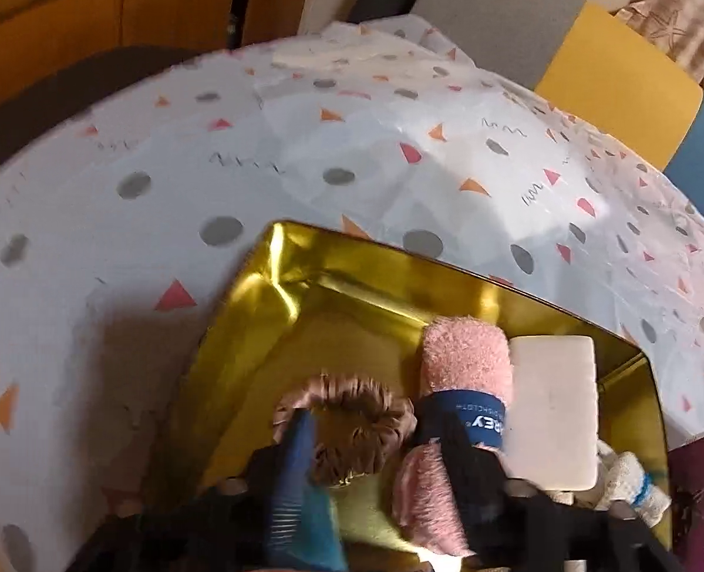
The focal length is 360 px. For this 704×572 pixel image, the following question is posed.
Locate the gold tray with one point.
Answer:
(435, 258)

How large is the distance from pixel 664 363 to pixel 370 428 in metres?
0.37

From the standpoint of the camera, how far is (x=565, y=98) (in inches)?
26.73

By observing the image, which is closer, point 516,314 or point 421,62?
point 516,314

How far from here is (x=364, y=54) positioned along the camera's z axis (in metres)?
0.60

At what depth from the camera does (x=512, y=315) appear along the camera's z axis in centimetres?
21.0

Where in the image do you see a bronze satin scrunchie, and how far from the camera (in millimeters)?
(345, 427), 159 millimeters

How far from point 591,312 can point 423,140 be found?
10.09 inches

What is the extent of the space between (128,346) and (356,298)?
0.14m

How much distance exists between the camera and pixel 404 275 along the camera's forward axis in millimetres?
211

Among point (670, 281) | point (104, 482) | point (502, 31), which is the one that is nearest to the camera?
point (104, 482)

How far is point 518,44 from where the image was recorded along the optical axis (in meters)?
0.67

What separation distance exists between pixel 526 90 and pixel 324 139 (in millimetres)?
626

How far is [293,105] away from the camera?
35.8 centimetres

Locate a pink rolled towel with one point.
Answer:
(464, 365)

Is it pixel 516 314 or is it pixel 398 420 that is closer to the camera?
pixel 398 420

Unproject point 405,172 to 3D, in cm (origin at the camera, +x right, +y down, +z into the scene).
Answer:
(5.0, -10.9, 33.1)

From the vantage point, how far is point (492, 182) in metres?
0.34

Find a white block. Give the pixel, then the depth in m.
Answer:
[552,401], 0.174 m

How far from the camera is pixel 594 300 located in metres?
0.31

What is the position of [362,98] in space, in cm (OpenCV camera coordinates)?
(1.0, -22.3, 38.6)
